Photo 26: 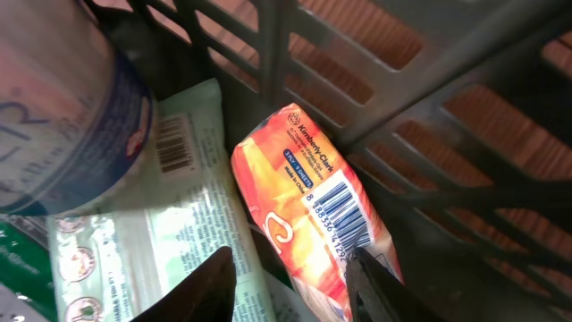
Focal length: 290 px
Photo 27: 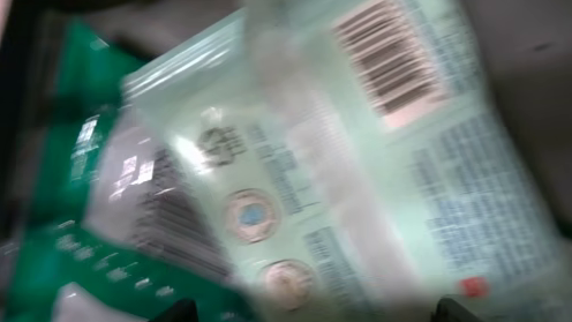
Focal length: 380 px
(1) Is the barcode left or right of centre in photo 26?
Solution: left
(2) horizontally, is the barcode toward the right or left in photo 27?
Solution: right
